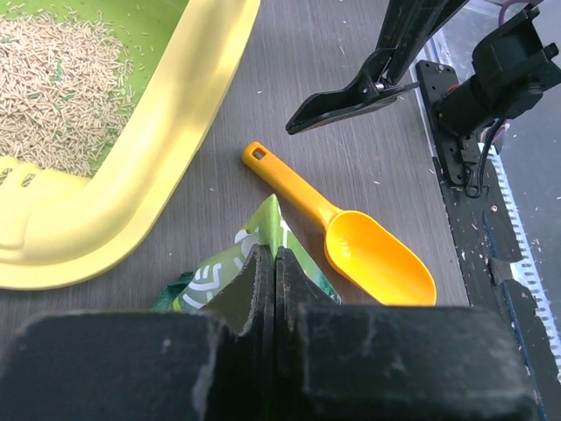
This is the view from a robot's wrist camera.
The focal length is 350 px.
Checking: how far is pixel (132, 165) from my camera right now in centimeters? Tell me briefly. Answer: 20.4 cm, roughly.
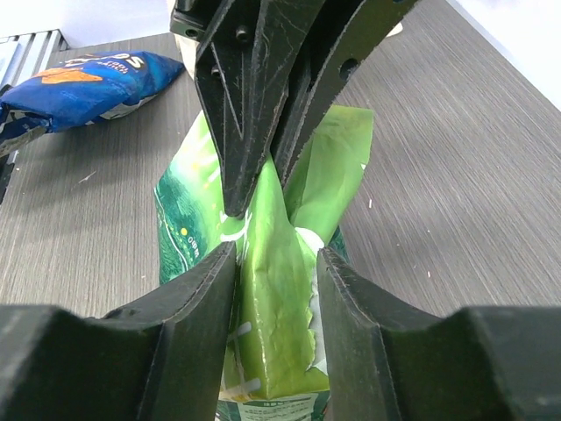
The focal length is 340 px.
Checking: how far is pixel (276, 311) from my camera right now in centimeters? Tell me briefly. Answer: 13.2 cm, roughly.
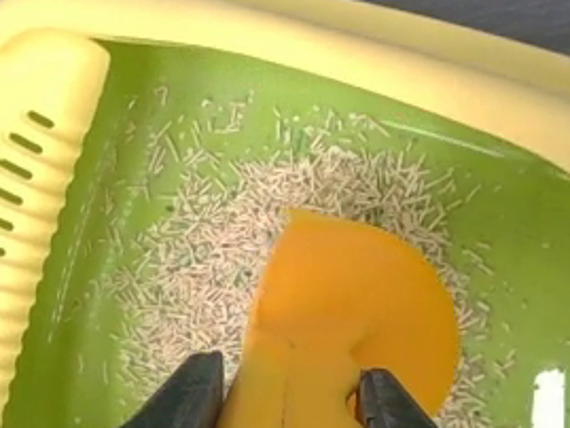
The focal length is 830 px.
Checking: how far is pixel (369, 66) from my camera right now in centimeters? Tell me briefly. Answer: 23.1 cm, roughly.
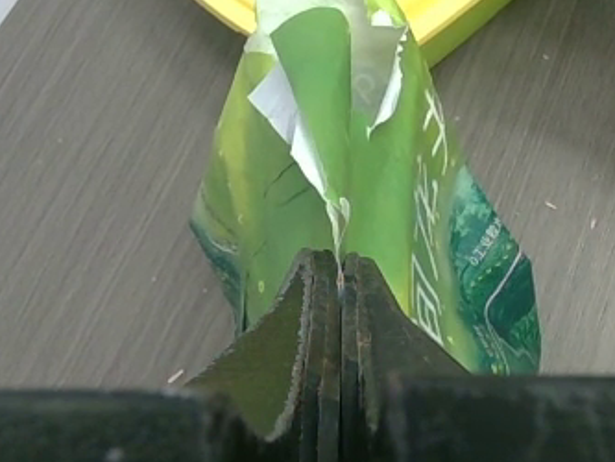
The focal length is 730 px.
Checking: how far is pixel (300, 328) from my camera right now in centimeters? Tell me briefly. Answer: 10.3 cm, roughly.
